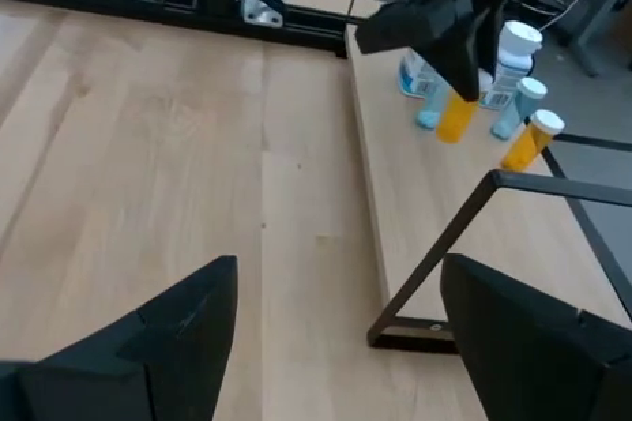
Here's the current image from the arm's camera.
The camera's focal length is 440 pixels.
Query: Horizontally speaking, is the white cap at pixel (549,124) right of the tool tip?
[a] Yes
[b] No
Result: a
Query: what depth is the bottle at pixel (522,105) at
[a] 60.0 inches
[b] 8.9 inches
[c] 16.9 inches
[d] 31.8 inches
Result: c
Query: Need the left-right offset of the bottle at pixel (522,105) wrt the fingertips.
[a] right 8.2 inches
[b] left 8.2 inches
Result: a
